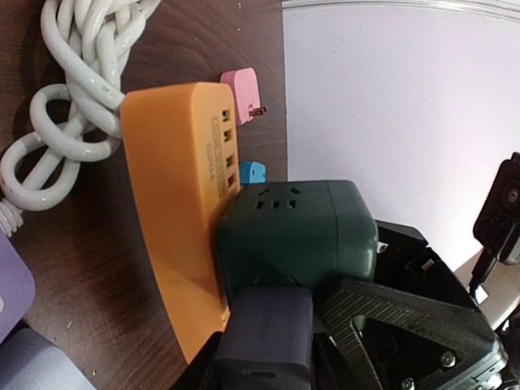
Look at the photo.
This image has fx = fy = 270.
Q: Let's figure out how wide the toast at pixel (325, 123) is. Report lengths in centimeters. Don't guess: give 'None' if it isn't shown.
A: None
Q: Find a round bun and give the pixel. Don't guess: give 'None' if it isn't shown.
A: None
